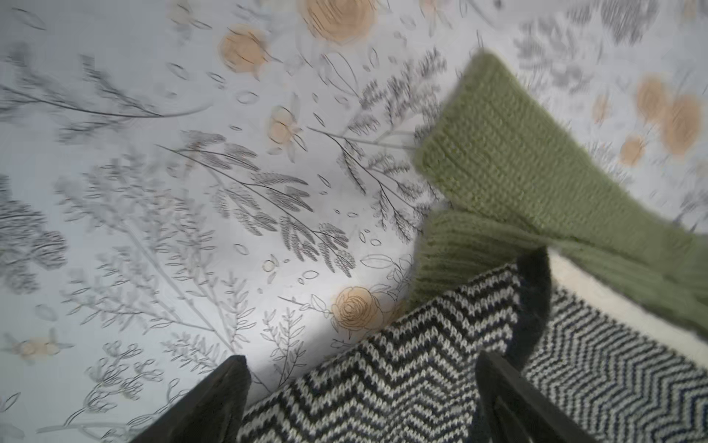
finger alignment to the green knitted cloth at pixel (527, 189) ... 111 mm to the right, 32 mm up
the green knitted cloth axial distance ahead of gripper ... 92 mm
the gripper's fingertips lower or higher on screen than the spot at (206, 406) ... higher
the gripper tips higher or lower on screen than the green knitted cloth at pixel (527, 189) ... lower
